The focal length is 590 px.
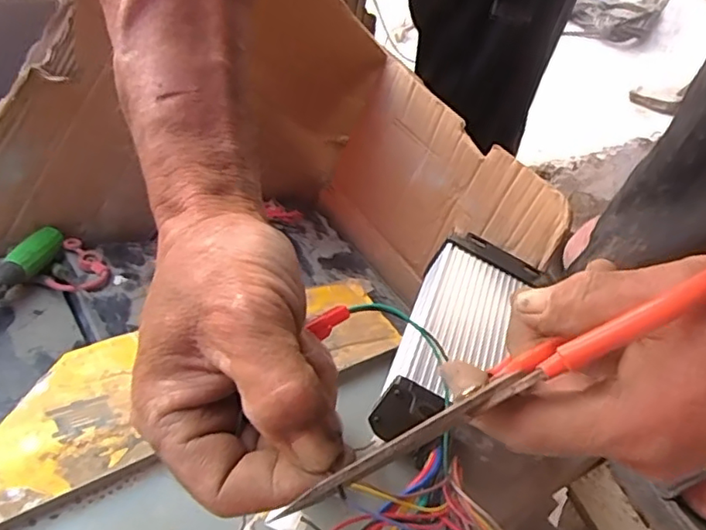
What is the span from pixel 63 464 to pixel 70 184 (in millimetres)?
254

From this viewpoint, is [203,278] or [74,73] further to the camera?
[74,73]

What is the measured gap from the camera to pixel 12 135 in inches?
16.68

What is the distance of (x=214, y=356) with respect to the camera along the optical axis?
0.654ft

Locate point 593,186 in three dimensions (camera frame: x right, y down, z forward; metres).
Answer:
(0.441, -0.142, 1.090)

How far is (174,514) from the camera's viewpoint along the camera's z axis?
29.4 cm

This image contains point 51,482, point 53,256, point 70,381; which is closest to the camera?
point 51,482

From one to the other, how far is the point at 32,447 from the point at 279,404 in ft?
0.646

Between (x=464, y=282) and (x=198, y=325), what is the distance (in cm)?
24.7

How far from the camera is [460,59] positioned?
618mm

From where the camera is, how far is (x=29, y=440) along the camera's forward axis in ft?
1.008

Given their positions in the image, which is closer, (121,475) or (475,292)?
(121,475)

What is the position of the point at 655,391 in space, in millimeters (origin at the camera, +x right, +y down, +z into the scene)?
(103, 44, 197)

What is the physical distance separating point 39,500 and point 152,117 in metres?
0.197

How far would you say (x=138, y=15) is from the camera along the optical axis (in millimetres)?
262

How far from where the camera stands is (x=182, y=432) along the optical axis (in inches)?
7.94

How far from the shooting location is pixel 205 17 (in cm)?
27.1

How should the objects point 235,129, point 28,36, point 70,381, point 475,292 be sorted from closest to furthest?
point 235,129
point 70,381
point 475,292
point 28,36

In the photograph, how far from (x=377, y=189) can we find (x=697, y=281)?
0.391m

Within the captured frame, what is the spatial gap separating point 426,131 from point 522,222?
117 millimetres

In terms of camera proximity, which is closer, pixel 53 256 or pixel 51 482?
pixel 51 482

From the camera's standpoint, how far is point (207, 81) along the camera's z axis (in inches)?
10.22

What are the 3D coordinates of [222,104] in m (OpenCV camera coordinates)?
(-0.056, -0.068, 0.260)
